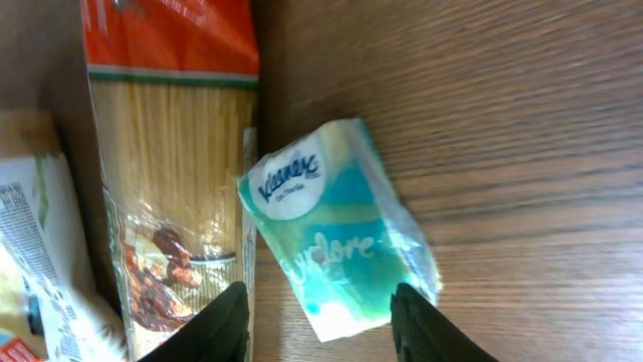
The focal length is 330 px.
Q: Lateral offset, tool tip to the teal packet?
A: right: 0.9 centimeters
Q: Would the gripper still be short of the teal packet after advancing 5 centimeters in the direction it points?
A) No
B) Yes
A: A
